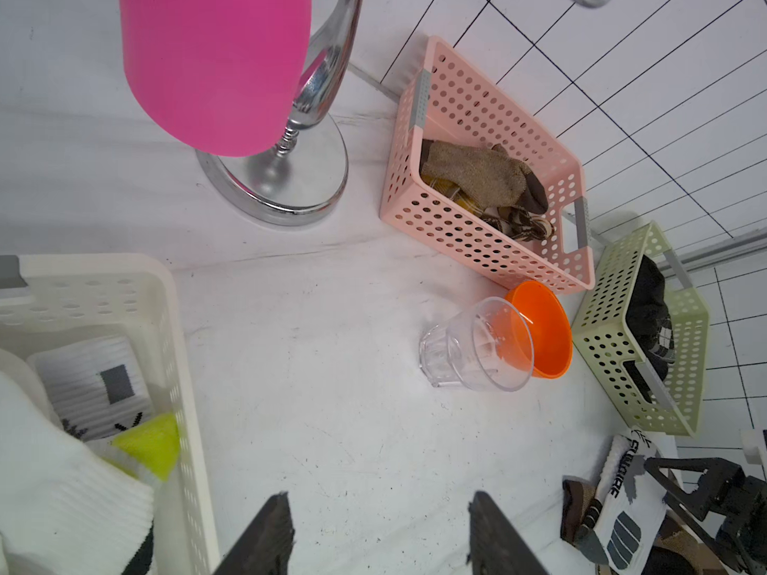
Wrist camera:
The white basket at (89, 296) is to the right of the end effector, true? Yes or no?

no

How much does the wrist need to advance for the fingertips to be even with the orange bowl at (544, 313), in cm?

33.8 cm ahead.

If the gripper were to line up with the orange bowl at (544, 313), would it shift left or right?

The answer is right.

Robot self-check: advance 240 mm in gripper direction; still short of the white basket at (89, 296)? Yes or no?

no

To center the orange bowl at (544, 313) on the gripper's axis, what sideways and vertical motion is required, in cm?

You'd move 22.7 cm to the right and 12.3 cm down.

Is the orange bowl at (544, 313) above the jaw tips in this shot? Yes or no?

Yes.

